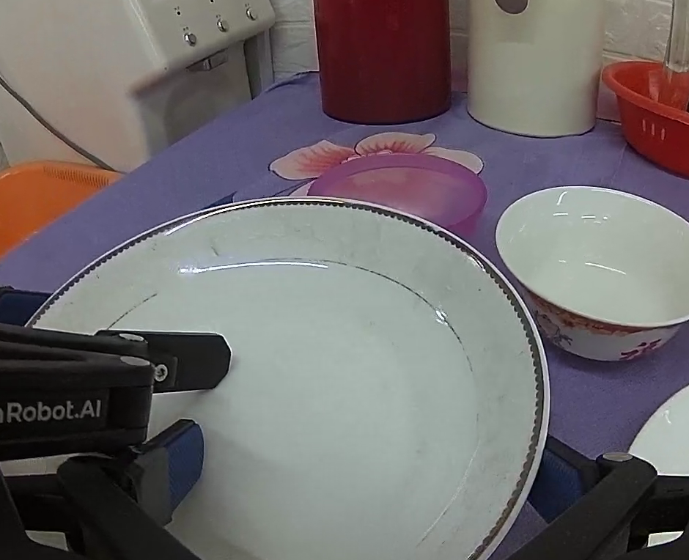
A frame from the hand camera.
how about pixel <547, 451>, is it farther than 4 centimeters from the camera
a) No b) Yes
b
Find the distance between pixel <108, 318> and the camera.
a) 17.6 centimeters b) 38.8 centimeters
a
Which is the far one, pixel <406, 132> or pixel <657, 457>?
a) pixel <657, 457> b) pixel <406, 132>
b
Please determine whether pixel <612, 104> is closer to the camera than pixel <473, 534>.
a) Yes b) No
b
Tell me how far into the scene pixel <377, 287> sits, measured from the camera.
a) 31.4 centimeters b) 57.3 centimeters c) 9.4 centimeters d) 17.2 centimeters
d
